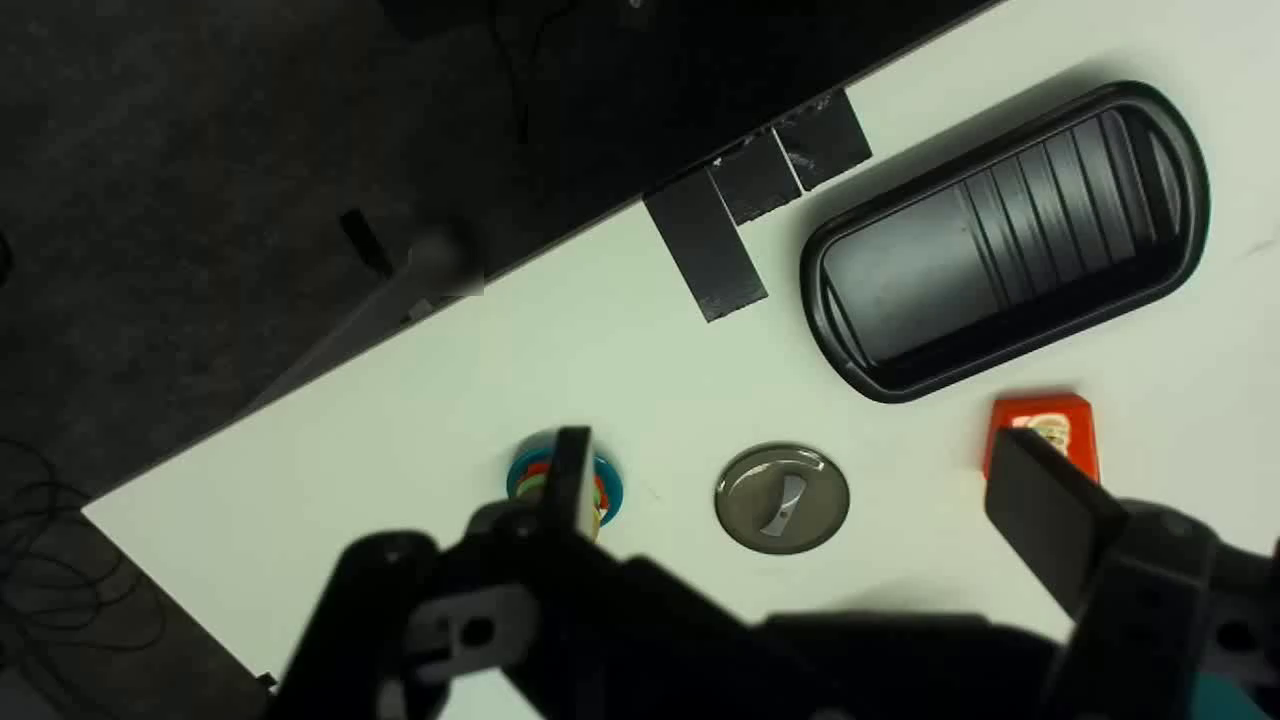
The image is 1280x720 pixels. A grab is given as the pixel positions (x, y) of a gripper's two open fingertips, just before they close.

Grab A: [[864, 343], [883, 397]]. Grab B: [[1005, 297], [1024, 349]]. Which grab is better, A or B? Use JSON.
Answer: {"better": "B", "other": "slips"}

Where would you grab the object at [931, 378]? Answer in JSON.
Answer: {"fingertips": [[902, 168], [942, 281]]}

